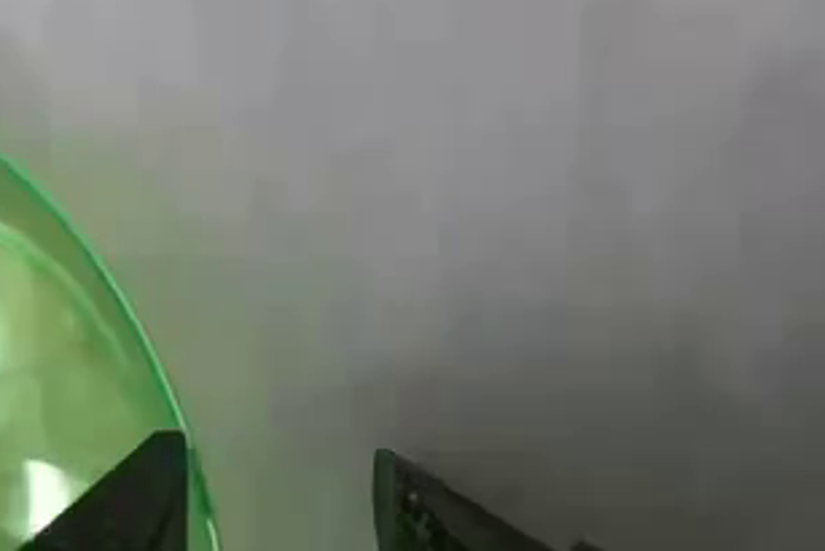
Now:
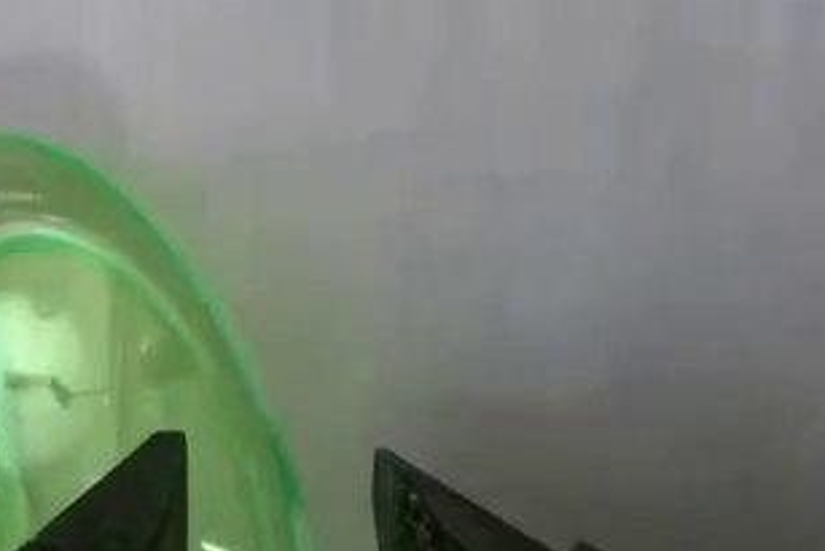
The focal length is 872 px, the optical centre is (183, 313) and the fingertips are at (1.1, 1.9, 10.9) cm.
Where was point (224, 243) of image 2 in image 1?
[126, 221]
